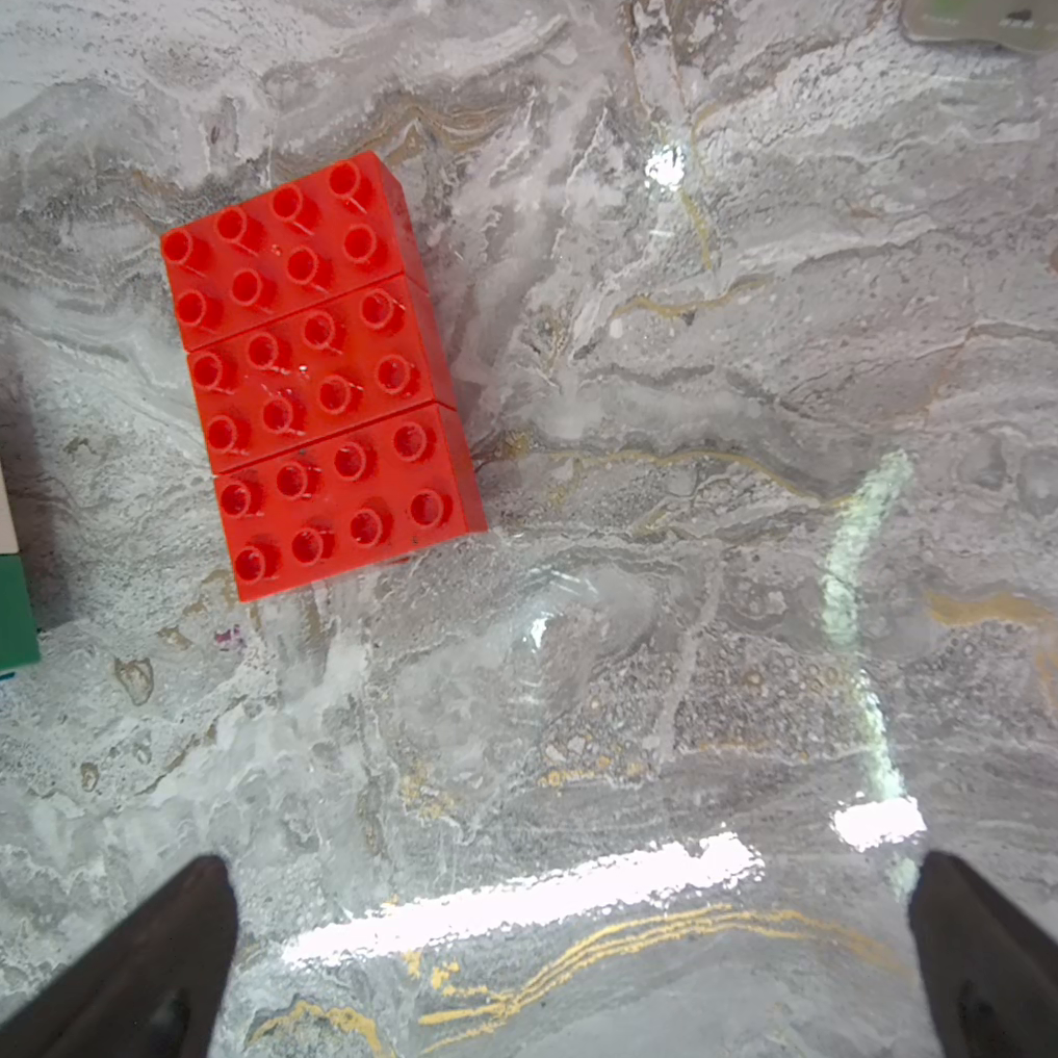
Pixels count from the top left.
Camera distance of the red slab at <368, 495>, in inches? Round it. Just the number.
7
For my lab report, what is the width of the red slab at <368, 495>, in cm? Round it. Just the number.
3
